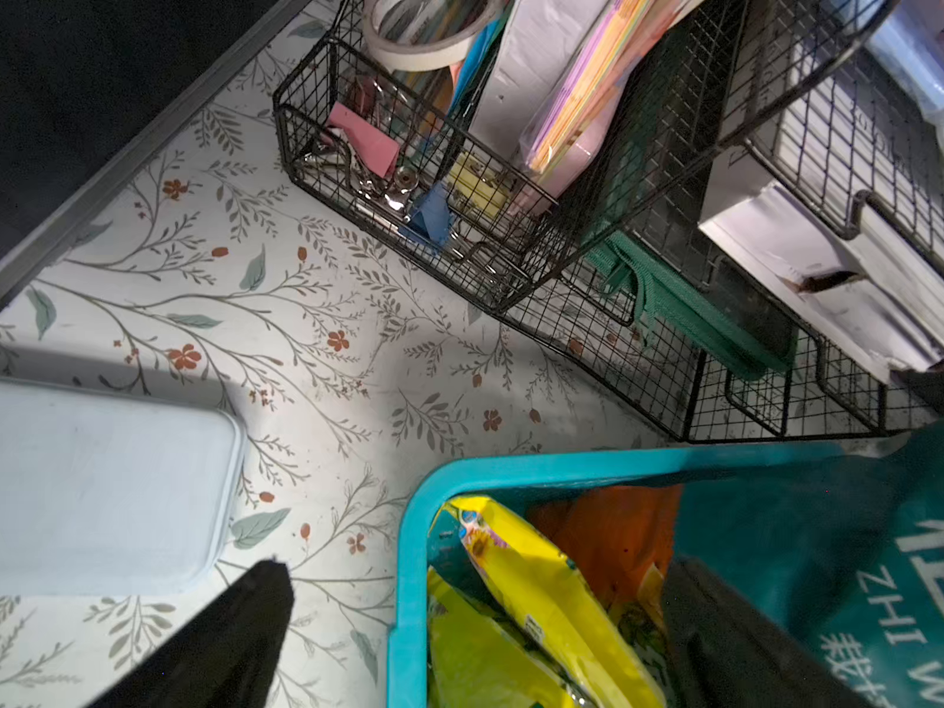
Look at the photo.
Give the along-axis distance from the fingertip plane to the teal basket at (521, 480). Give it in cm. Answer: 8.7 centimetres
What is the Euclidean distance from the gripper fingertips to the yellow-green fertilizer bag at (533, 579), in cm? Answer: 10.1 centimetres
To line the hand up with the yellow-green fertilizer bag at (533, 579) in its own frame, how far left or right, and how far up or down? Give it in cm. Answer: right 2.8 centimetres, down 8.0 centimetres
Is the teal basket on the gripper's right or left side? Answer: right
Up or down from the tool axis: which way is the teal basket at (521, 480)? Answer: down
